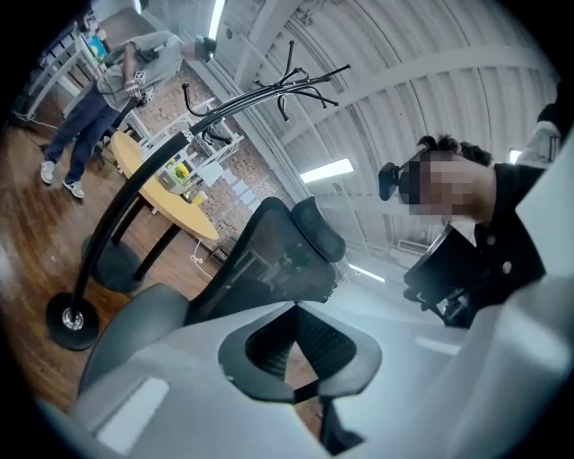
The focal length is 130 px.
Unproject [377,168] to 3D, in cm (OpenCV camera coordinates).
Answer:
(131.5, -98.3, 176.9)

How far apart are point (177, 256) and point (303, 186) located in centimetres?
259.1

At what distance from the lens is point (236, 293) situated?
0.367m

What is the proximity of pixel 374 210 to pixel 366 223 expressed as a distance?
67.6 centimetres

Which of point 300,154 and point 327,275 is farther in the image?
point 300,154

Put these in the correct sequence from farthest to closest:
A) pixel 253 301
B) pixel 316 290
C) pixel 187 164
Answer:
1. pixel 187 164
2. pixel 316 290
3. pixel 253 301

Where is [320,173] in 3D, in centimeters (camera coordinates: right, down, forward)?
(45.4, -92.5, 198.3)

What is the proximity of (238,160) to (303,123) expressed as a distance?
1.461 m

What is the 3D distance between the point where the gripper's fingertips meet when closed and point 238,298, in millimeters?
340

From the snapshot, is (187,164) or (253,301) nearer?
(253,301)

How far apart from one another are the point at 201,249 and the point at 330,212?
289.6 cm

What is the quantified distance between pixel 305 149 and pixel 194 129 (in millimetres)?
2528

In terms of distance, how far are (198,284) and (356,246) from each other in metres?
3.387

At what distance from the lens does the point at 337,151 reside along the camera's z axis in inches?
80.72

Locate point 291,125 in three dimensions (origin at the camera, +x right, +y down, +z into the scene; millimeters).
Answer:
(-7, -2004, 2127)

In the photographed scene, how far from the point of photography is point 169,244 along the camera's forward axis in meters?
1.408

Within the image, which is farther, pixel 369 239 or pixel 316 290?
pixel 369 239

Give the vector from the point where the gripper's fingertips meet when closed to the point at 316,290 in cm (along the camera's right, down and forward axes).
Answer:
(10.2, 20.1, 46.0)

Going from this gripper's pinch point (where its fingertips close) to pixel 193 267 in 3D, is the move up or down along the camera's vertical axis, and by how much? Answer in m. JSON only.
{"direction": "down", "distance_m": 0.404}

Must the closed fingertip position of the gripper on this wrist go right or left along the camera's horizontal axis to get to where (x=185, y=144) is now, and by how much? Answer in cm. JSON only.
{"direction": "left", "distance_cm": 30.6}

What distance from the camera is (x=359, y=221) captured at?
2.855m

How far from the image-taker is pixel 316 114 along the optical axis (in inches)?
62.01

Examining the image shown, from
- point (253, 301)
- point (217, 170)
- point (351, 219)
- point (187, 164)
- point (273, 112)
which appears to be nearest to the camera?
point (253, 301)

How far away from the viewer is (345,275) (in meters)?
4.188

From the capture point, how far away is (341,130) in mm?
1707

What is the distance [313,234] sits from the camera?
0.561 m

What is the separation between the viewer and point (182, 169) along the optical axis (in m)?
0.780
